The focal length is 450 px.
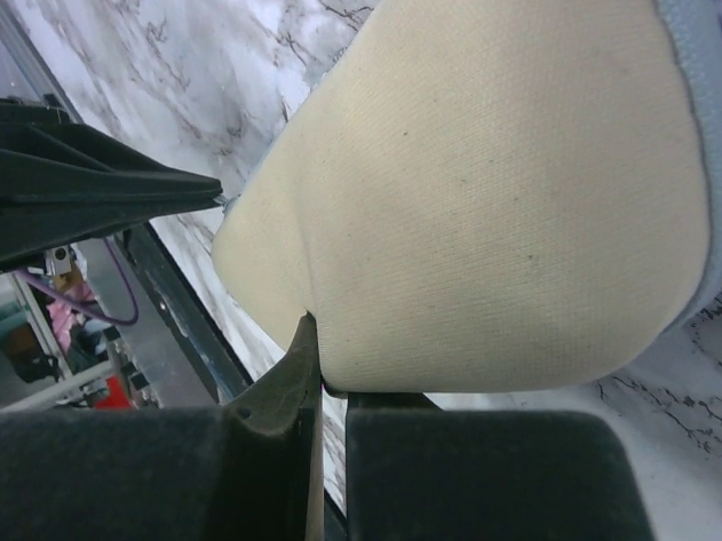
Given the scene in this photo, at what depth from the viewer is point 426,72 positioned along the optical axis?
0.07 metres

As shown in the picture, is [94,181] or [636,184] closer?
[636,184]

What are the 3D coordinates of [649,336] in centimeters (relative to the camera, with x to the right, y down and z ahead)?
(5.0, 1.2, 7.7)

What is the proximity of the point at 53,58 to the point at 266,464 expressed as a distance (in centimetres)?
55.7

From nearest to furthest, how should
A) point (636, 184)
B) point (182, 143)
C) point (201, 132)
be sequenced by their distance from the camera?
point (636, 184)
point (201, 132)
point (182, 143)

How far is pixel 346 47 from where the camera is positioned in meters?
0.15

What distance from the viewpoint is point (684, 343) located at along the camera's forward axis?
0.11m

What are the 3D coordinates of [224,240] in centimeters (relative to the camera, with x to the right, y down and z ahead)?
(-4.8, -1.1, 16.0)

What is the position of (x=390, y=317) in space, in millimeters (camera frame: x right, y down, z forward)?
(6, 9, 86)

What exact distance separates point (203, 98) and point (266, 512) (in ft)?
0.79

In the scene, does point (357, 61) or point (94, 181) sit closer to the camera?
point (357, 61)

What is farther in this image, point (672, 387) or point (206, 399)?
point (206, 399)

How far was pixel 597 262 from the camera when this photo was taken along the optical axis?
7.0 centimetres

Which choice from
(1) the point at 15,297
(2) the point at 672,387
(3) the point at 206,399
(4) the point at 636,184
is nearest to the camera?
(4) the point at 636,184

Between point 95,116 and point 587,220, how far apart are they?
472mm

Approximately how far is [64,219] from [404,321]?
0.14 metres

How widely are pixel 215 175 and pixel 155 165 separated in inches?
3.06

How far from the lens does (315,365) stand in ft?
0.34

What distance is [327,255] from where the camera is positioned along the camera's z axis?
0.10 meters

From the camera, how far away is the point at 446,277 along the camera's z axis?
0.257ft

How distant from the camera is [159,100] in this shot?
0.29 m

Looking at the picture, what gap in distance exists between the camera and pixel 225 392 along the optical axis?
45.0 cm

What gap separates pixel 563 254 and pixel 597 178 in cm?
1.3
